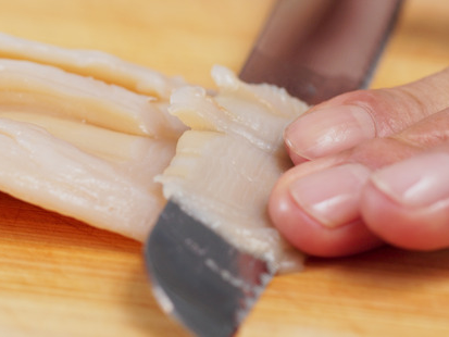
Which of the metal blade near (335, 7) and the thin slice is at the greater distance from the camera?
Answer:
metal blade
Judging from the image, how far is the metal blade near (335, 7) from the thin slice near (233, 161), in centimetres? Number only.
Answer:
8.0
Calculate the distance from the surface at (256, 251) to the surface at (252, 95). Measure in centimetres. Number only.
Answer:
3.4
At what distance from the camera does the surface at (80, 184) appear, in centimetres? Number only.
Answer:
19.1
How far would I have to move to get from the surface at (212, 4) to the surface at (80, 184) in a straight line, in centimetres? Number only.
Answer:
10.5
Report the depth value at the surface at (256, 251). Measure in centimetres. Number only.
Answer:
18.2
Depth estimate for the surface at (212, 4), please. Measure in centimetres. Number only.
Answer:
28.7
